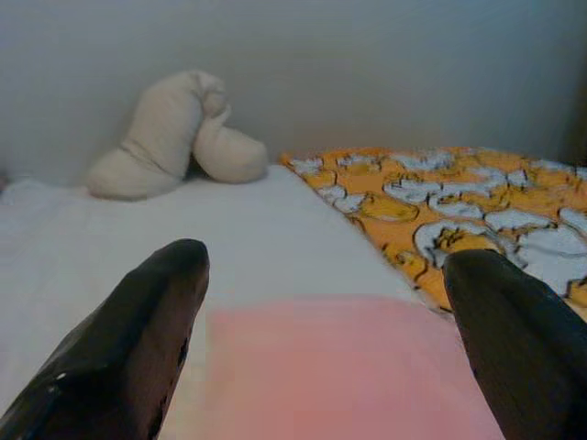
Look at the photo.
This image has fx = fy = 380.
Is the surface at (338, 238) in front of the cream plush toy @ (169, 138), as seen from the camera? Yes
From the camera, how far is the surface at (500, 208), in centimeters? 84.8 centimeters
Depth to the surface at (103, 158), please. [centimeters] 96.5 centimeters
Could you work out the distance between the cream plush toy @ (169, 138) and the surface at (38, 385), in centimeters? 99.2 centimeters
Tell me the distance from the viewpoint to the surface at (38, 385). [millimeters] 56 millimeters
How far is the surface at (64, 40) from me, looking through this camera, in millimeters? 958 millimeters
